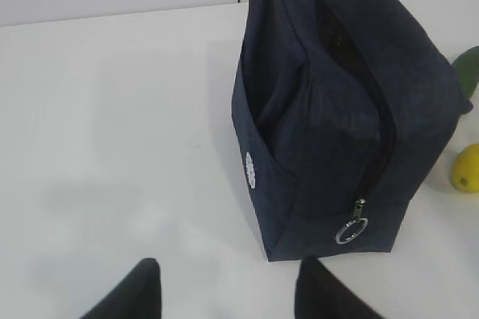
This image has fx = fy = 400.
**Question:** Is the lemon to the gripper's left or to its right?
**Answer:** It's right for the lemon.

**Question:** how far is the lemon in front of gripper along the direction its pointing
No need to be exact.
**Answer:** 28 cm from the fingertips.

